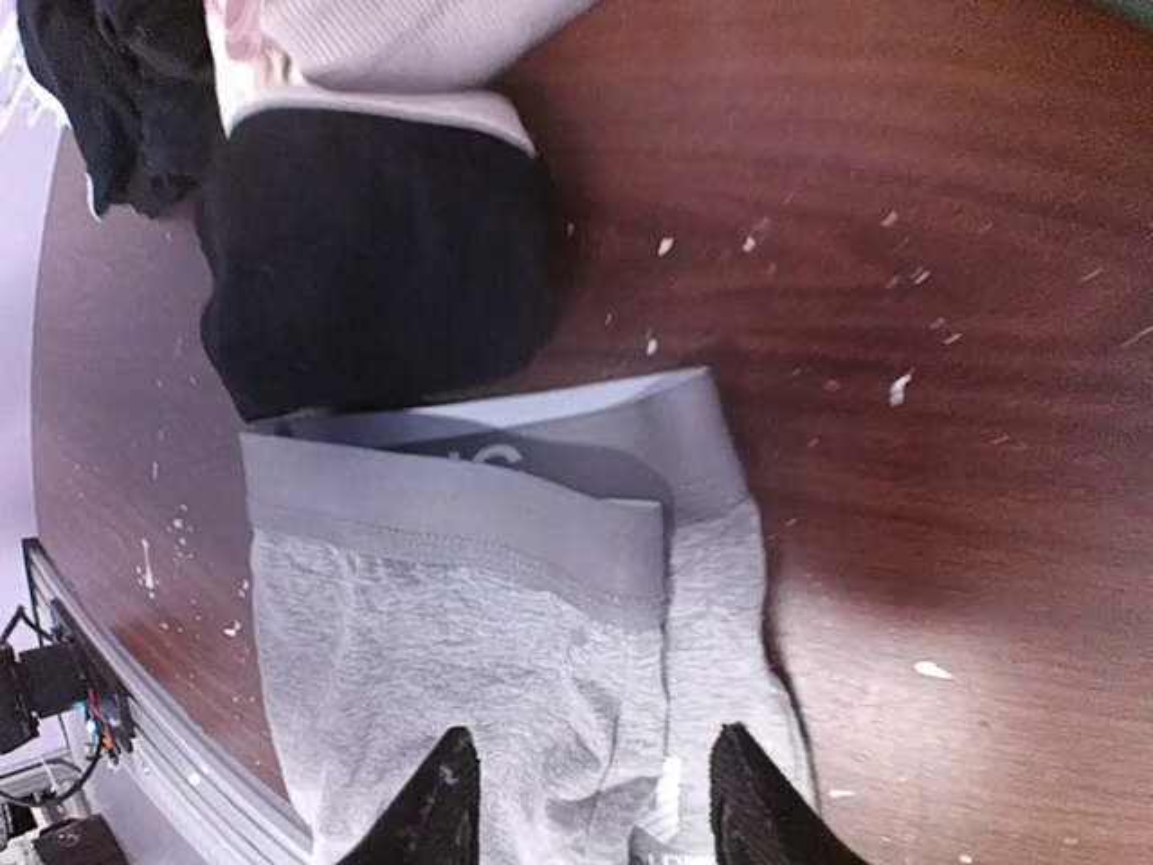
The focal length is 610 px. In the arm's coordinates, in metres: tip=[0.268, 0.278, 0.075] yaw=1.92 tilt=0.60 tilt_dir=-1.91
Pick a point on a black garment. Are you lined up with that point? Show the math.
Black garment: pixel (373, 244)
Going straight down, the gripper lands at: (704, 638)
Error right in the picture ≈ -0.060 m
Error up in the picture ≈ 0.095 m
Picture right, in the arm's axes = (cos(yaw), sin(yaw)) = (cos(1.92), sin(1.92)) = (-0.342, 0.940)
Picture up, in the arm's axes = (-sin(yaw), cos(yaw)) = (-0.940, -0.342)
Move = error right · picture right + error up · picture up = -0.060 · (-0.342, 0.940) + 0.095 · (-0.940, -0.342) = (-0.069, -0.089) m
Goal = tip + move = (0.268, 0.278) + (-0.069, -0.089) = (0.199, 0.189) m
Distance to move = √((-0.069)² + (-0.089)²) = 0.113 m
Lined up (within 0.02 m)? 0.113 ≥ 0.02, so no
